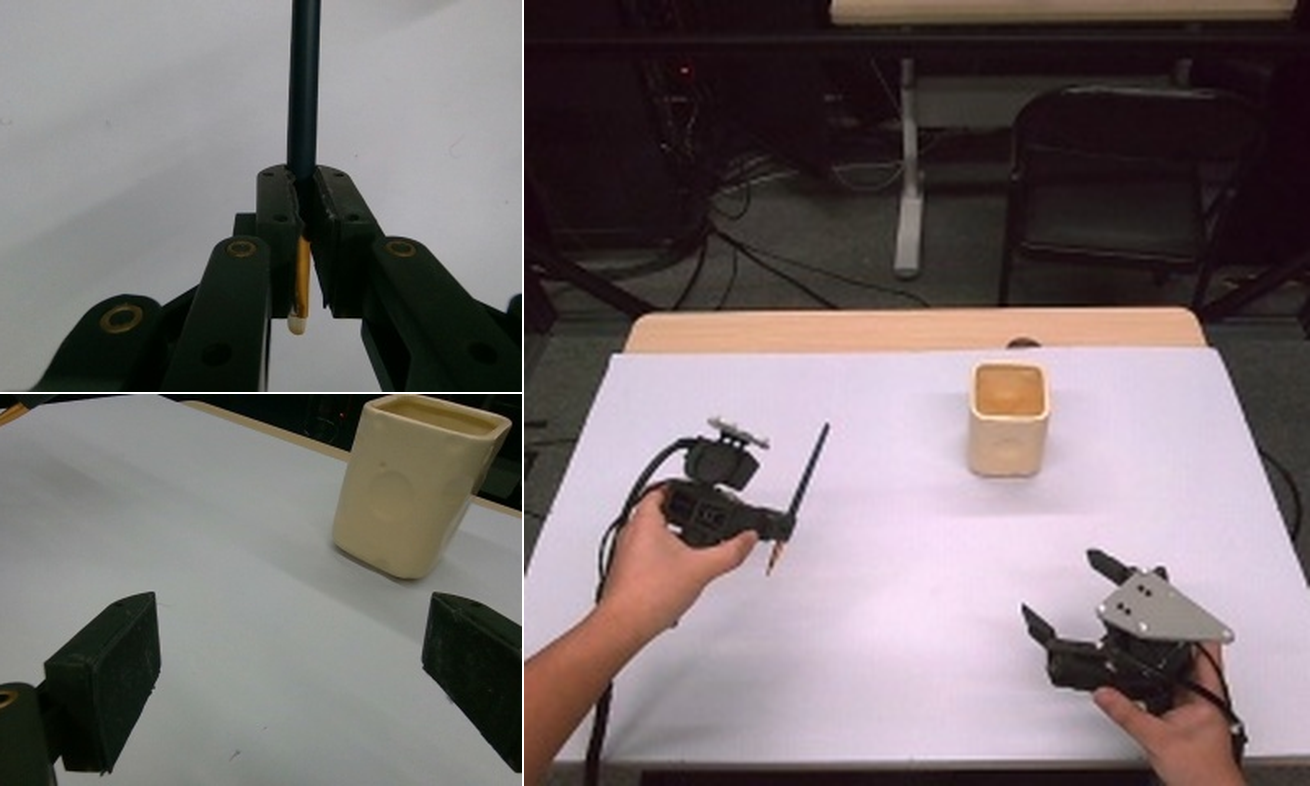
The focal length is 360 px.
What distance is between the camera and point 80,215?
0.573 feet

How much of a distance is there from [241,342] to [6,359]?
0.532ft

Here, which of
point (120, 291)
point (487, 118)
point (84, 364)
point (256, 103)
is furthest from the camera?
point (487, 118)

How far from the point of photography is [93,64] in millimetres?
186

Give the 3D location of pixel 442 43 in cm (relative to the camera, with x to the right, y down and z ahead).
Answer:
(12.0, -10.1, 22.7)

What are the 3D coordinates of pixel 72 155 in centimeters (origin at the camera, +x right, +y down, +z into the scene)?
(-9.3, -2.0, 17.8)

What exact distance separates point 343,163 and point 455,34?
12.5 centimetres

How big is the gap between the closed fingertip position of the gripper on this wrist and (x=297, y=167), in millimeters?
13

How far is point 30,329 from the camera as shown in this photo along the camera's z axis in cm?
16.4

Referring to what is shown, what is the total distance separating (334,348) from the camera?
0.186 m

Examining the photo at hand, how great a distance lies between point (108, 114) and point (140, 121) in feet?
0.053

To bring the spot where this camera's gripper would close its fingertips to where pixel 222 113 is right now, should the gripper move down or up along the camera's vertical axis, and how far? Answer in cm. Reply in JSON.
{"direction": "up", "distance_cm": 4.7}

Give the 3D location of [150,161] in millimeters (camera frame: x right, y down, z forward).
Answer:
(-56, -18, 184)

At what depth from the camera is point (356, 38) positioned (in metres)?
0.216

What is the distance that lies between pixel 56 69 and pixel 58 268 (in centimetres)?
9.9

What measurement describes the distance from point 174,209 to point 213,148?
0.039m

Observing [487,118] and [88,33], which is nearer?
[88,33]

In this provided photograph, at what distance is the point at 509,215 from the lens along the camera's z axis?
217 millimetres

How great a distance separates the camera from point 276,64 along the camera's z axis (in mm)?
204

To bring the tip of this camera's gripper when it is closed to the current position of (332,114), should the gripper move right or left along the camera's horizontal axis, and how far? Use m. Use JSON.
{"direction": "right", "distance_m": 0.027}

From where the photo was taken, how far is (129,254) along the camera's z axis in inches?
6.93

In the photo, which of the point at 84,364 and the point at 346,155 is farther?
the point at 346,155

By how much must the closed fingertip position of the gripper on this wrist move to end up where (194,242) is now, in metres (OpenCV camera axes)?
(-0.048, 0.022, 0.071)

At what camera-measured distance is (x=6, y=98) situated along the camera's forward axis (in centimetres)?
17.7

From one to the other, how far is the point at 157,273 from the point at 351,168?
11.9 cm

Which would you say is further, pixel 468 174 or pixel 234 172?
pixel 468 174

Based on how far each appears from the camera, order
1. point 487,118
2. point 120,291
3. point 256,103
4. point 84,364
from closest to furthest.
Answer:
1. point 84,364
2. point 120,291
3. point 256,103
4. point 487,118
